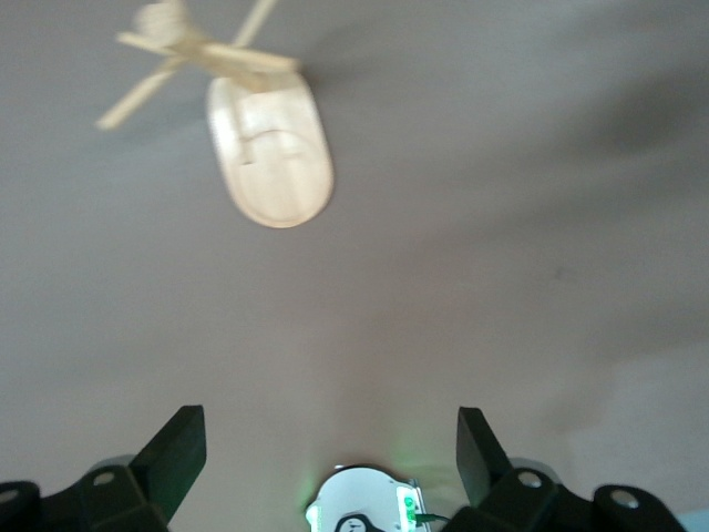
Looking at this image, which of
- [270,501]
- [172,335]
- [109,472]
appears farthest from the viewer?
[270,501]

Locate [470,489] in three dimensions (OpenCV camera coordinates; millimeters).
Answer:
(36, 69, 135)

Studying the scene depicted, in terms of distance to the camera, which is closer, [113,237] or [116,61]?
[116,61]

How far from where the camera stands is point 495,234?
615 millimetres

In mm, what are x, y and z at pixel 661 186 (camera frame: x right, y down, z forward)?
(430, -119, 603)

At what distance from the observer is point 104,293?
0.620 m

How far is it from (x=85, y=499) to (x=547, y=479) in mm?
109

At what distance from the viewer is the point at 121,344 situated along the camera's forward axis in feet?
2.114

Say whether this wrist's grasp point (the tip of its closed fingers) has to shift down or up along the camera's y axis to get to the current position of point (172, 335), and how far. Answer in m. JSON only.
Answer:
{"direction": "down", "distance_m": 0.035}

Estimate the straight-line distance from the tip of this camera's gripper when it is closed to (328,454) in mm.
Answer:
604

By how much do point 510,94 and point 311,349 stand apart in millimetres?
454

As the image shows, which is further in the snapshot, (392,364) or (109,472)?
(392,364)

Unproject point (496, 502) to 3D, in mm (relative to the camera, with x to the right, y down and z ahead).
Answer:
(31, 52, 96)

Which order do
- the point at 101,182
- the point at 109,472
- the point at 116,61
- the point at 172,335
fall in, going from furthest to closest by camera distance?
the point at 172,335 > the point at 101,182 > the point at 116,61 > the point at 109,472

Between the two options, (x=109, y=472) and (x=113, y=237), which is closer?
(x=109, y=472)

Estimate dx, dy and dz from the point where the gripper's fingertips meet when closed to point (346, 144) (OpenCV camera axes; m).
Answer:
(-0.005, -0.230, 0.408)

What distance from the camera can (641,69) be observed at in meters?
0.558

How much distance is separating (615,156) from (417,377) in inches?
16.83

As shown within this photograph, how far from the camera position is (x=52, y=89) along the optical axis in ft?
1.772

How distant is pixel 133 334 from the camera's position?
0.640m

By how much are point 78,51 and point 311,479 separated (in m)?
0.712

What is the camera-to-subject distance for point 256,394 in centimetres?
67.7

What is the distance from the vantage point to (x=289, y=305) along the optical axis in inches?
25.01

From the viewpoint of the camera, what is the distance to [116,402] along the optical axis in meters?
0.673

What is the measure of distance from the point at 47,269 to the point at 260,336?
0.316 metres

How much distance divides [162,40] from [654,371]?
799 mm

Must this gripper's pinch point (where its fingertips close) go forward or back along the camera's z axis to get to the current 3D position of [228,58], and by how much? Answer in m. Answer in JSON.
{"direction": "forward", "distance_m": 0.134}
